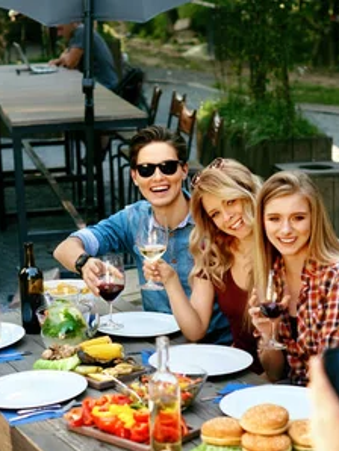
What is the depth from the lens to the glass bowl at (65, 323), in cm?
391.2
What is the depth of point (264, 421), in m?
2.90
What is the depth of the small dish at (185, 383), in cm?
331.1
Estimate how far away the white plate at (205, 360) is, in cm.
372.8
